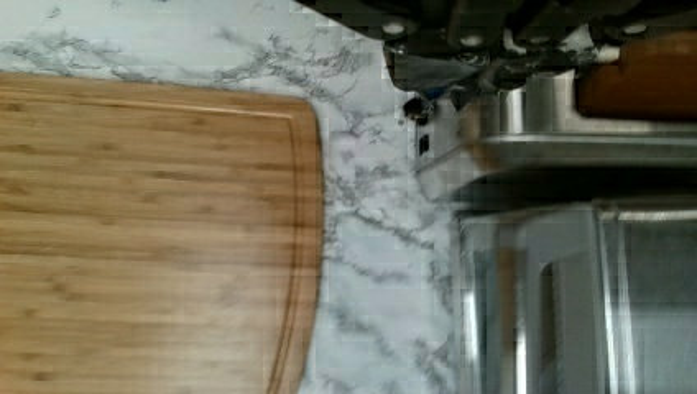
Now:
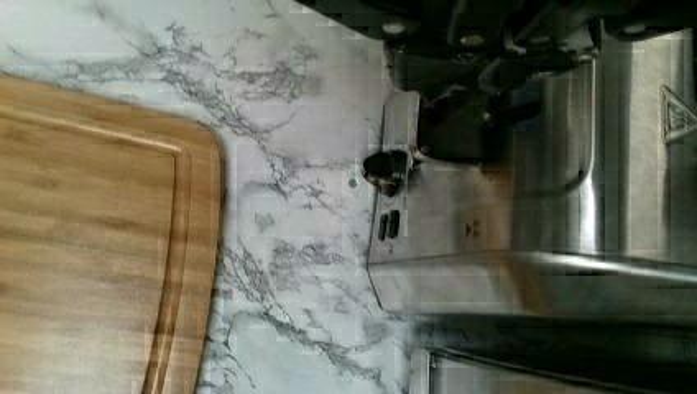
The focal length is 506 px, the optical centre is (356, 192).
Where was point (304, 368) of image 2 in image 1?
[385, 243]
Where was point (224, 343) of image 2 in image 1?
[333, 232]
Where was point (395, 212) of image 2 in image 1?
[426, 135]
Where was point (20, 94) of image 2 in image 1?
[196, 97]
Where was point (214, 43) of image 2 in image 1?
[299, 43]
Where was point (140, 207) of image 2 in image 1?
[273, 154]
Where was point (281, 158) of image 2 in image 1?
[352, 112]
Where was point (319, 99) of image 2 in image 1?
[371, 68]
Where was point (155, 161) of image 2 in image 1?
[277, 126]
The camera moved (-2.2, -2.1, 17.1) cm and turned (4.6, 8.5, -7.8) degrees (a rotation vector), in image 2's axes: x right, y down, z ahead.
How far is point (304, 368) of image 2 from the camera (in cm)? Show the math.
Same point in image 1: (385, 243)
Lens distortion: small
Corrected for the turn = (385, 243) rotated by (-4.6, -8.5, 7.8) degrees = (300, 283)
Parallax in y = 283 - 368 = -85 px
Pixels from centre = 283 - 192 = 91 px
Depth = (focal length · move down - pixels from centre · move ahead) / parallax = (506 · (-2.1) - 91 · 17.1) / (-85) = (-1062.6 - 1556.1) / (-85) = -2618.7 / (-85) = 30.8 cm
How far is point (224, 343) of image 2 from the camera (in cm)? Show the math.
Same point in image 1: (333, 232)
Lens distortion: small
Corrected for the turn = (333, 232) rotated by (-4.6, -8.5, 7.8) degrees = (248, 266)
Parallax in y = 266 - 343 = -77 px
Pixels from centre = 266 - 192 = 74 px
Depth = (focal length · move down - pixels from centre · move ahead) / parallax = (506 · (-2.1) - 74 · 17.1) / (-77) = (-1062.6 - 1265.4) / (-77) = -2328 / (-77) = 30.2 cm
